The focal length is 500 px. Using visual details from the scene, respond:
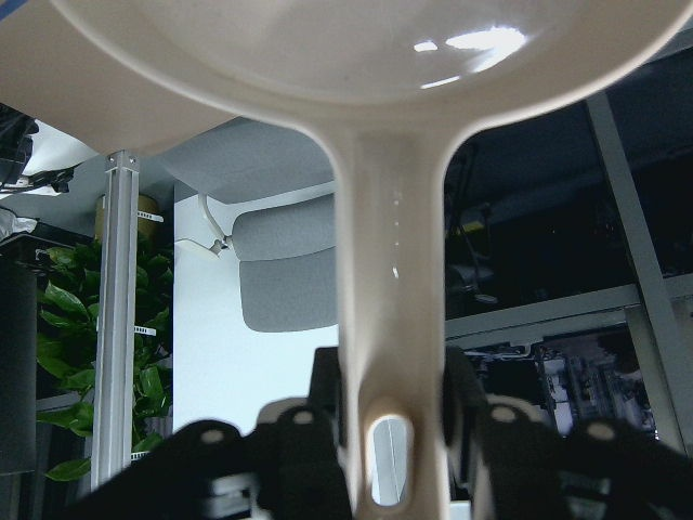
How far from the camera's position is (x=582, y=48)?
0.501 feet

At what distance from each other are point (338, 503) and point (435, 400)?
5.9 cm

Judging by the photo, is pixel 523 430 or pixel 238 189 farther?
pixel 238 189

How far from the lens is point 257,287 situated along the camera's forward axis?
1.549m

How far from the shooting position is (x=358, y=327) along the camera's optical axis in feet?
0.445

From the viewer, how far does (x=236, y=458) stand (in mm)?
96

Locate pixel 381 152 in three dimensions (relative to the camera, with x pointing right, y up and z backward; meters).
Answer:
(0.009, 0.030, -0.141)

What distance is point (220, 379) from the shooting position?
174.3 centimetres

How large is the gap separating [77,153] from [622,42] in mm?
930

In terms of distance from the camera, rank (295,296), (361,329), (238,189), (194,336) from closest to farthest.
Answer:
(361,329) < (238,189) < (295,296) < (194,336)

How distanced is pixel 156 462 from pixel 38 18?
535 millimetres

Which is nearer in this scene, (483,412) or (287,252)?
(483,412)

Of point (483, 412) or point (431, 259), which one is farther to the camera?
point (431, 259)

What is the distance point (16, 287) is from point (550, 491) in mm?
946

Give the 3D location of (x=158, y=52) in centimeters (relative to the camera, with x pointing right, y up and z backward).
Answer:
(-5.5, 5.9, -14.4)

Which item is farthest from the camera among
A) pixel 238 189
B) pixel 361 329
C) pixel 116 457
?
pixel 238 189

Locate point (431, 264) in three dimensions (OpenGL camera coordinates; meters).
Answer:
(0.022, -0.002, -0.137)

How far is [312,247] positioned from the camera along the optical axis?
4.557 feet

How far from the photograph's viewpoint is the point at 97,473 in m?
0.643

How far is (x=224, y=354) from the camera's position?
1.749m

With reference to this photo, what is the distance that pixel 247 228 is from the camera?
1453mm

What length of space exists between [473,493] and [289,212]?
130.4 centimetres

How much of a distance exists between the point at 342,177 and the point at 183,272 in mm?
1864
